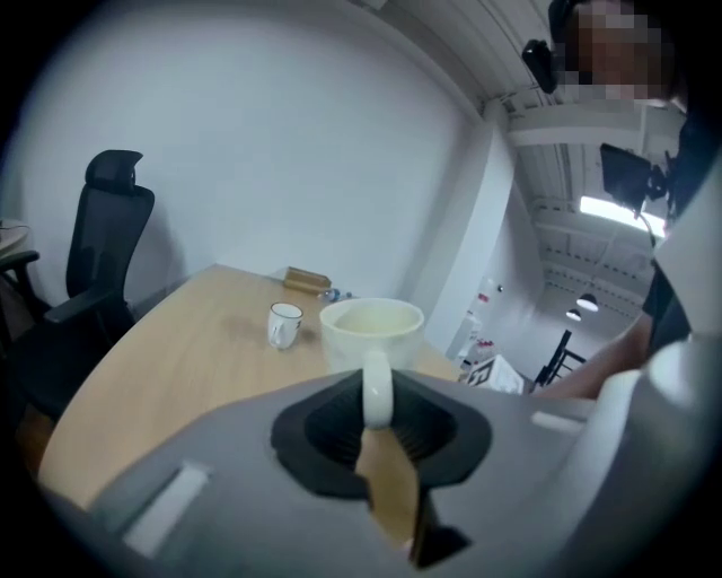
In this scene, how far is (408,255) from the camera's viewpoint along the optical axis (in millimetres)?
1181

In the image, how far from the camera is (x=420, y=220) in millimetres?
1126

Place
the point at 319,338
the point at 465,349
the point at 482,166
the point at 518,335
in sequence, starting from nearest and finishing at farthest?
the point at 319,338 < the point at 482,166 < the point at 465,349 < the point at 518,335

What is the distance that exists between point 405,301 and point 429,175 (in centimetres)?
95.5

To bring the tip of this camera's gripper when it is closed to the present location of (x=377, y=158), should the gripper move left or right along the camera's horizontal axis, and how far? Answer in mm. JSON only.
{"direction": "right", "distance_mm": 60}

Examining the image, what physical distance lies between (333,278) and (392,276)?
0.41 metres

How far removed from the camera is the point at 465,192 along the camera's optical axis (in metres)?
1.08

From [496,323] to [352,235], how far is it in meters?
3.15

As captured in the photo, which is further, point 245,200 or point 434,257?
point 434,257

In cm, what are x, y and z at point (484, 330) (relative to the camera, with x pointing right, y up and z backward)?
(196.7, -72.5, -243.6)

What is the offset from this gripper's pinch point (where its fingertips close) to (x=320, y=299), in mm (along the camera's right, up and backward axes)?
(-224, -11, -696)

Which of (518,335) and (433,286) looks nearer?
(433,286)

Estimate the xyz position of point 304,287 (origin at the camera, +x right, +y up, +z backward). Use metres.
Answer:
(-0.304, -0.004, -0.809)

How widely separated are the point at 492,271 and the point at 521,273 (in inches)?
55.85

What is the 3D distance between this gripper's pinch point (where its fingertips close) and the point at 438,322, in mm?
1258

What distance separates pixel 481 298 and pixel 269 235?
187.4 centimetres

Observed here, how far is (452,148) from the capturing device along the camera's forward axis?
103.4 centimetres

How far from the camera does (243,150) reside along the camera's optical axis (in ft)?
1.85

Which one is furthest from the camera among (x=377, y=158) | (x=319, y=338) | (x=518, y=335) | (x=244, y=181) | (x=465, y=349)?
(x=518, y=335)

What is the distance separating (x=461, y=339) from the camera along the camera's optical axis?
1545mm

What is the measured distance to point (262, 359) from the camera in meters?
0.32

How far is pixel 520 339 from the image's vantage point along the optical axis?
3199mm

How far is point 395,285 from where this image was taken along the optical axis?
1.21 metres

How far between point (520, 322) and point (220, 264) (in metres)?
5.33

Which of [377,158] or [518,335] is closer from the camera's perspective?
[377,158]

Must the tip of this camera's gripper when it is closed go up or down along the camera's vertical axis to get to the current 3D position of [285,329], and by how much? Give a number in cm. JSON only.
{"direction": "down", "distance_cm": 4.4}

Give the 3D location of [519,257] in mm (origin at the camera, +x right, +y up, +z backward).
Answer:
(2658, 495, -2326)
